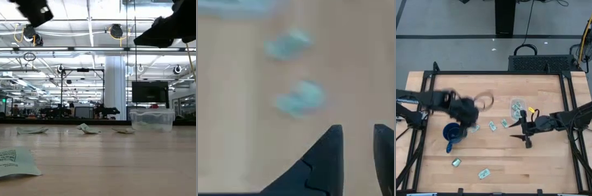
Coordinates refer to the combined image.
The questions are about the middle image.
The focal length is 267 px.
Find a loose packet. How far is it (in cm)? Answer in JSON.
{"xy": [301, 97], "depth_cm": 33.3}
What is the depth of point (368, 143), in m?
0.329
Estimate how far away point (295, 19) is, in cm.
36.2
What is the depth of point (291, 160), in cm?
31.4
